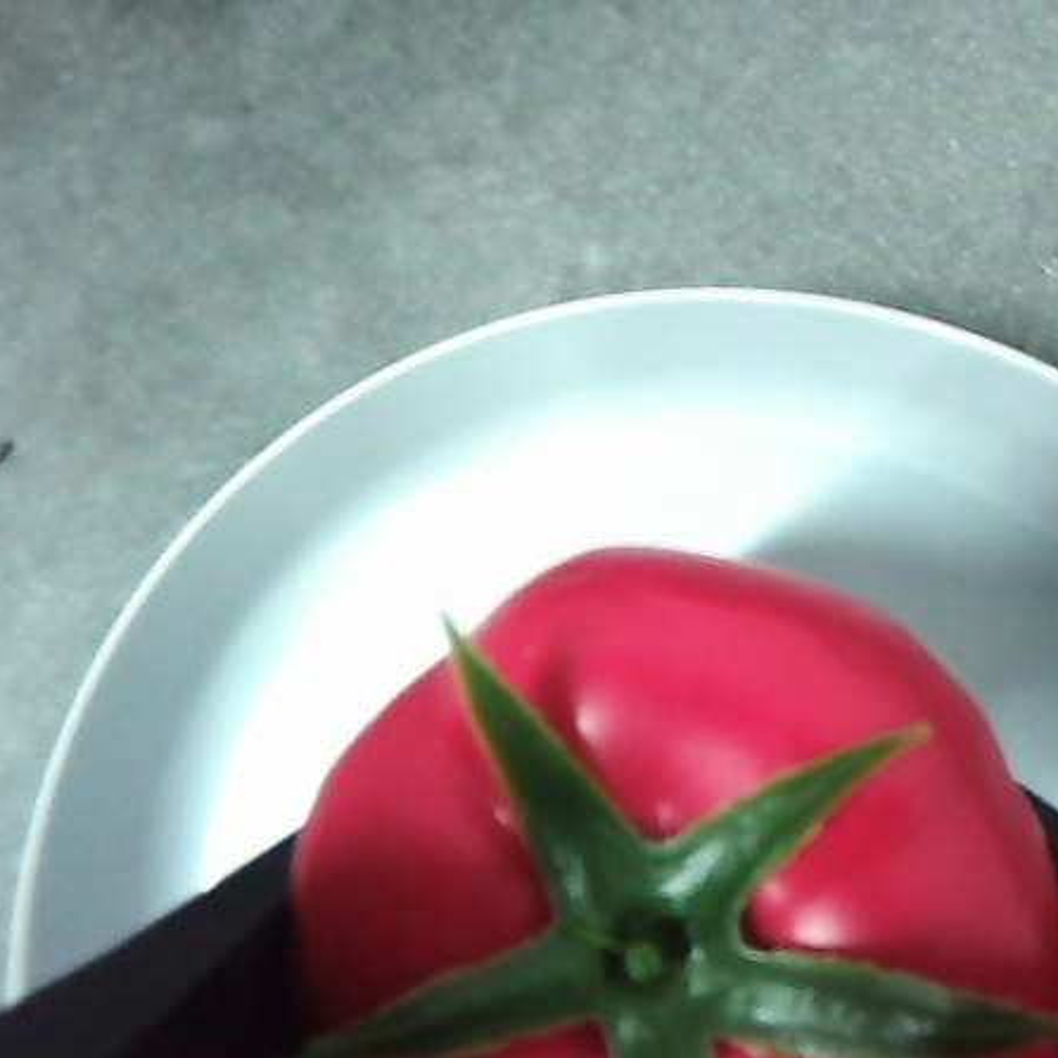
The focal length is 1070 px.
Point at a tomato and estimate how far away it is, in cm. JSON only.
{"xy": [480, 888], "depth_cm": 8.0}
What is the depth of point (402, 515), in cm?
15.8
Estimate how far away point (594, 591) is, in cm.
8.8
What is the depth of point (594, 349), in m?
0.145
